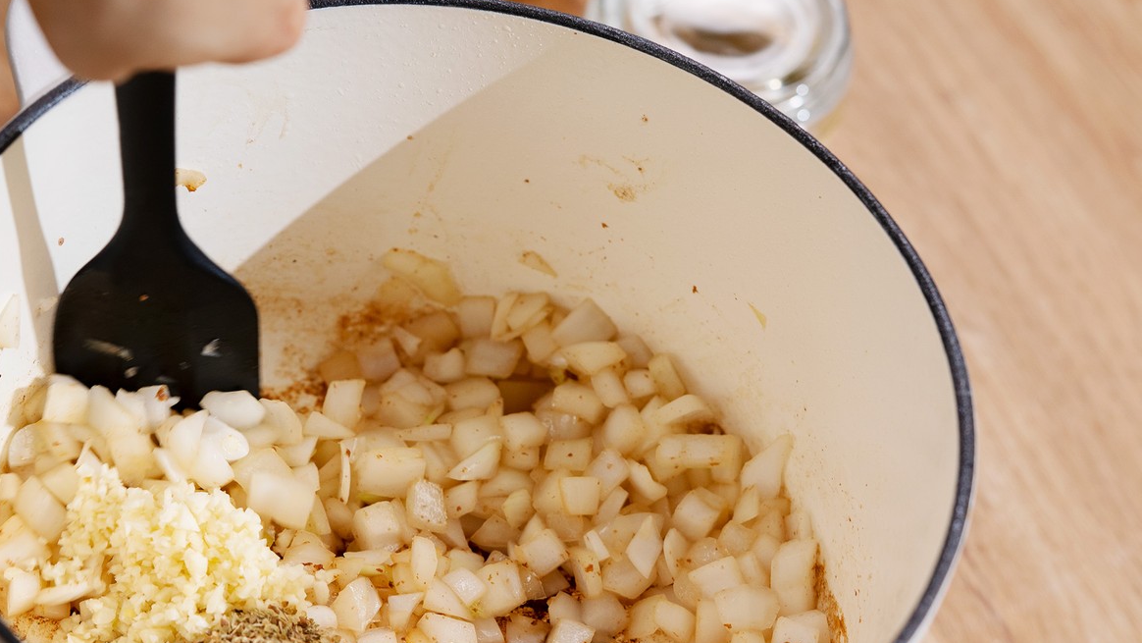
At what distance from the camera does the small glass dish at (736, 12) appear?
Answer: about 68.1 cm
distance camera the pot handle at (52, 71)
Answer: about 49.6 cm
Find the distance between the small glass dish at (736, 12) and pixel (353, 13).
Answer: about 21.6 cm
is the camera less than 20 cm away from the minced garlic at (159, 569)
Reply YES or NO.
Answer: NO
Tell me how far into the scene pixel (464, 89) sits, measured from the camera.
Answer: about 53.3 cm
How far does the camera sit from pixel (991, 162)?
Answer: about 69.7 cm
